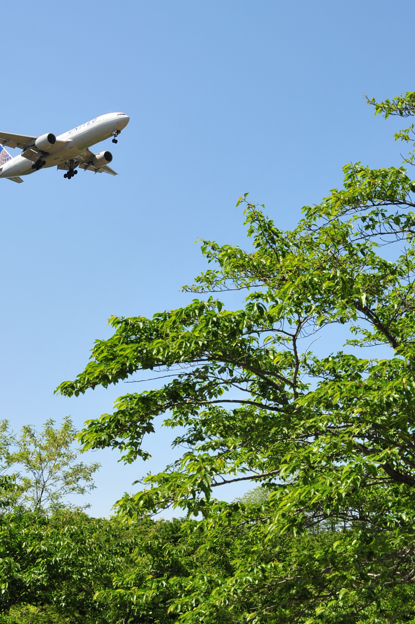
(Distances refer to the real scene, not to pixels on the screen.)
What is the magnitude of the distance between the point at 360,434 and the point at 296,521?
1.53 metres

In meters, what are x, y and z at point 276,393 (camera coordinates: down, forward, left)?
(1.45, 9.12, -1.22)

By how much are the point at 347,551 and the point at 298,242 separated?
19.2 ft

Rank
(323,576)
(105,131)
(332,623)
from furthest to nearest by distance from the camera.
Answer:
(105,131) → (323,576) → (332,623)

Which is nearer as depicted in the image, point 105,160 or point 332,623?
point 332,623

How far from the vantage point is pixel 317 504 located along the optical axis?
7948 millimetres

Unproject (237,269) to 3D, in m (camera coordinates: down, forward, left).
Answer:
(-0.88, 10.42, -0.62)

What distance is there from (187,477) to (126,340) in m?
2.59

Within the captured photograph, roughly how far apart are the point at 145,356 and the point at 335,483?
3.18 meters

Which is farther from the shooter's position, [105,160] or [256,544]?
[105,160]

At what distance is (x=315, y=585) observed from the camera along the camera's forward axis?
29.1 feet

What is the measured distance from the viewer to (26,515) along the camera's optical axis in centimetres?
1336

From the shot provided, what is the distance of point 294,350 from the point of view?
9.62 meters

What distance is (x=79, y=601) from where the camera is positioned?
12143mm

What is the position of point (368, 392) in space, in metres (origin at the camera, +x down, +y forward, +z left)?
(1.04, 6.66, -2.08)

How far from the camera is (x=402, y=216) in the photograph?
9935 mm

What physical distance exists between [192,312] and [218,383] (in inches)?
57.2

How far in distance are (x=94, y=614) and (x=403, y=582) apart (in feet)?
30.6

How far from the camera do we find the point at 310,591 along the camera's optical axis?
1153 cm

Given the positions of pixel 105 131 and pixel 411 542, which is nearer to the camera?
pixel 411 542

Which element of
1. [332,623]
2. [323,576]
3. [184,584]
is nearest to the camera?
[332,623]

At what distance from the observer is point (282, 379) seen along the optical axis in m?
9.06

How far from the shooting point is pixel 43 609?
1377 centimetres
